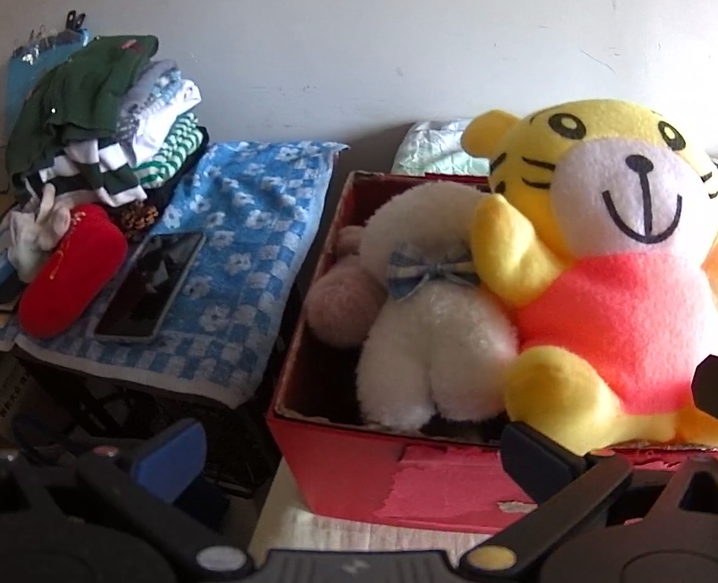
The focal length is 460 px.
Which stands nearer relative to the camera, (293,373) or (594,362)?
(594,362)

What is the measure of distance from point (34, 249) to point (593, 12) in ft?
2.534

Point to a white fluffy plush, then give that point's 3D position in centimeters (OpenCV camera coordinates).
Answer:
(432, 328), at (2.9, 1.5, 18.1)

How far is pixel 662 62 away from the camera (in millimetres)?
488

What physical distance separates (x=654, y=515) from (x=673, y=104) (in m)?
0.697

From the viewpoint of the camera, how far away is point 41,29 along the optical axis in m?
0.626

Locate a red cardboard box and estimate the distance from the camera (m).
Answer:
(444,483), 0.193 m

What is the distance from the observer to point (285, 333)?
0.479 m

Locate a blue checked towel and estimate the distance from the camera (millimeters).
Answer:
[246,248], 493 millimeters

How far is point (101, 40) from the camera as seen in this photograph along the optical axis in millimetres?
493

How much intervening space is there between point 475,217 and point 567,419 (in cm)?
8.4

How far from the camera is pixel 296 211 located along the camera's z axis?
52.6 cm

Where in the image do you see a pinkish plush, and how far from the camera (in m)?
[342,304], 0.207 m

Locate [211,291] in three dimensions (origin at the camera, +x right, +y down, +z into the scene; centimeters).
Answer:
(-14.8, -0.1, 44.7)

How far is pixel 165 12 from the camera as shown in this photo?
0.597m

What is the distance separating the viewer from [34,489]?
6.6cm

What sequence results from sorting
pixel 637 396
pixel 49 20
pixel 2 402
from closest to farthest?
pixel 637 396 → pixel 49 20 → pixel 2 402

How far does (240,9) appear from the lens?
58.5cm

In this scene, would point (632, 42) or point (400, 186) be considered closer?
point (400, 186)

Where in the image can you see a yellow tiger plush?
(611, 273)

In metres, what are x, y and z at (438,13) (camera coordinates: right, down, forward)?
(0.107, -0.381, 0.539)

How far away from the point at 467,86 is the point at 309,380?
55.1 cm

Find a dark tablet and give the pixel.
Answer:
[151, 285]
